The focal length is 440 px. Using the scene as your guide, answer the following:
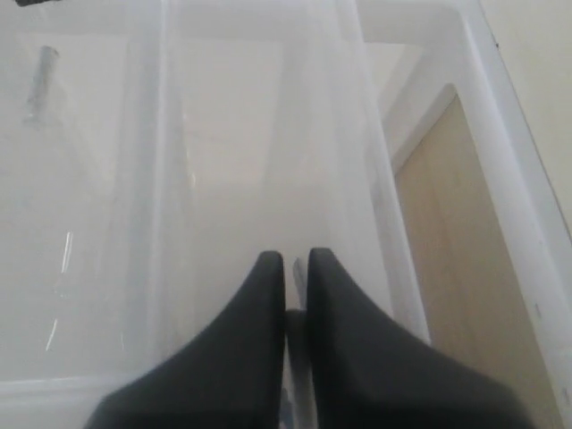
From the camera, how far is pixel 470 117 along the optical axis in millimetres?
226

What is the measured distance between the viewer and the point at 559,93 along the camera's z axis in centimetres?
17.4

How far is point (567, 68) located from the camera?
17.1 cm

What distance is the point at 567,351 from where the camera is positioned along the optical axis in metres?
0.168

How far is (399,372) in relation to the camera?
0.216ft
